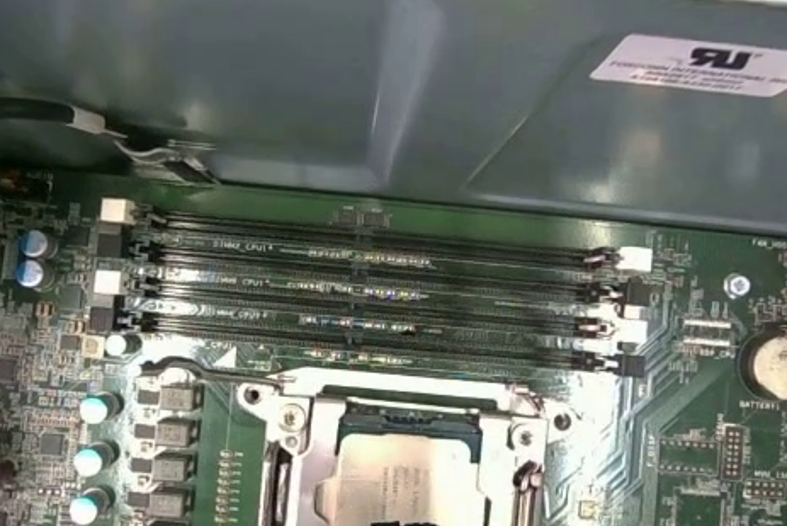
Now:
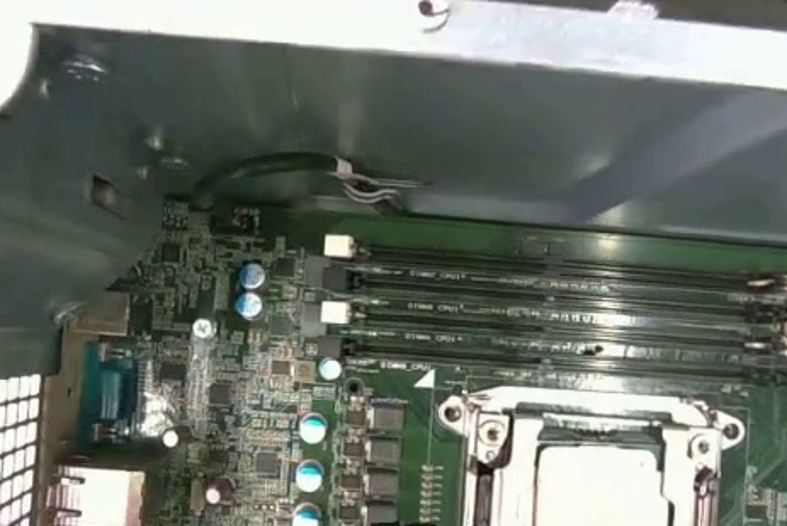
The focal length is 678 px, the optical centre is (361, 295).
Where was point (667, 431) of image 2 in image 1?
[485, 420]
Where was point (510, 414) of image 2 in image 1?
[312, 397]
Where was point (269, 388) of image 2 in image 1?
[57, 365]
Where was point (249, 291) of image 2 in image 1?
[29, 260]
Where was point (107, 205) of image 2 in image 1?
out of view
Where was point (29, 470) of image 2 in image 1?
out of view
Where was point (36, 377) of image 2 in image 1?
out of view
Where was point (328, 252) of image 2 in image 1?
[106, 218]
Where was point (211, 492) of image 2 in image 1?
out of view
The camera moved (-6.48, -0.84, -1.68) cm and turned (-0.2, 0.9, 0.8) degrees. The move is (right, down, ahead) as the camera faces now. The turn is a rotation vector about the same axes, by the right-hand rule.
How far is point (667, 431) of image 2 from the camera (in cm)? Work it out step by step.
Same point in image 1: (485, 420)
Lens distortion: small
Corrected for the turn = (485, 420) rotated by (0.2, -0.9, -0.8) degrees = (476, 416)
Disparity in x = 476 - 667 = -191 px
Pixels from centre = 476 - 361 = 115 px
Depth = (focal length * move right - pixels from centre * move ahead) / disparity = (678 * (-6.48) - 115 * (-1.68)) / (-191) = (-4393.44 - (-193.2)) / (-191) = -4200.24 / (-191) = 22.0 cm
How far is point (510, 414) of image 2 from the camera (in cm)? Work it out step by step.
Same point in image 1: (312, 397)
Lens distortion: small
Corrected for the turn = (312, 397) rotated by (0.2, -0.9, -0.8) degrees = (303, 395)
Disparity in x = 303 - 510 = -207 px
Pixels from centre = 303 - 361 = -58 px
Depth = (focal length * move right - pixels from centre * move ahead) / disparity = (678 * (-6.48) - (-58) * (-1.68)) / (-207) = (-4393.44 - 97.44) / (-207) = -4490.88 / (-207) = 21.7 cm
